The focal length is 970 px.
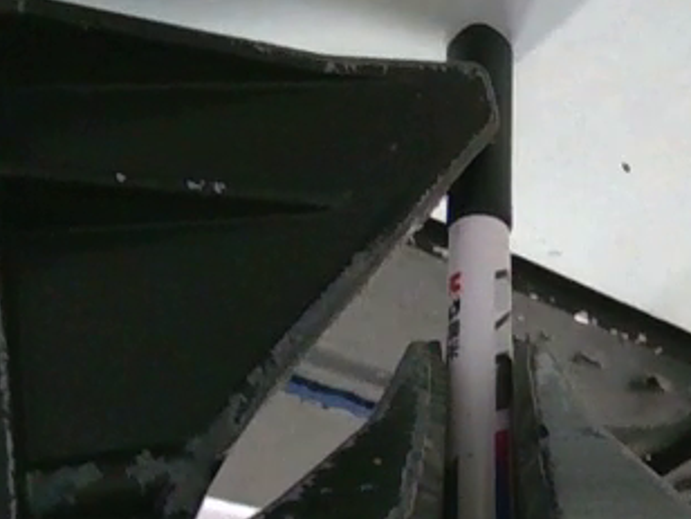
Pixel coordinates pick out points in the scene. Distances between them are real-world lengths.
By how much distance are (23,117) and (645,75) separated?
0.115 m

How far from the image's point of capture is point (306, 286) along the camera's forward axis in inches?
5.42

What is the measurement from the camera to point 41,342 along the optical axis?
4.98 inches

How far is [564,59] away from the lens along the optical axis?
18.3 centimetres

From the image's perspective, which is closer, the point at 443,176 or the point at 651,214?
the point at 443,176

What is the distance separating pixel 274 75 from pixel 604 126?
79 millimetres

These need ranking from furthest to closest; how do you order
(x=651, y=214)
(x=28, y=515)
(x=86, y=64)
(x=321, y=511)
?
(x=651, y=214)
(x=86, y=64)
(x=28, y=515)
(x=321, y=511)

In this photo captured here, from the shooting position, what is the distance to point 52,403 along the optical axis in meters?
0.122

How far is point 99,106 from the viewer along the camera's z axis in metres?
0.139

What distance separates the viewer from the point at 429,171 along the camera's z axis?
15.2 cm

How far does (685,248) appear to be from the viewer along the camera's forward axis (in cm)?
22.3

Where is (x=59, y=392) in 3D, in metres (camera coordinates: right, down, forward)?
(-0.034, 0.016, 0.124)

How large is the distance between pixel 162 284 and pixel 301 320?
0.019m

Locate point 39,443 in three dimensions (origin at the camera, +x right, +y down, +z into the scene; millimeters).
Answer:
(-34, 21, 117)

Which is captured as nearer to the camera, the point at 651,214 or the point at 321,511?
the point at 321,511

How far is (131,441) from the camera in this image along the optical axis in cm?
11.9

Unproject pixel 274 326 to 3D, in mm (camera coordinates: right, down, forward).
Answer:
(-9, 9, 133)

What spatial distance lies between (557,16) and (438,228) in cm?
5.9

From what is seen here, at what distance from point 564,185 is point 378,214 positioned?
0.076 m

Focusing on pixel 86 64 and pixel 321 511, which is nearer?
pixel 321 511

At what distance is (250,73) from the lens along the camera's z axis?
0.148m

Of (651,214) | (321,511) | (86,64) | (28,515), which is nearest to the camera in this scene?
(321,511)

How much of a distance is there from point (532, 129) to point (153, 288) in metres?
0.094
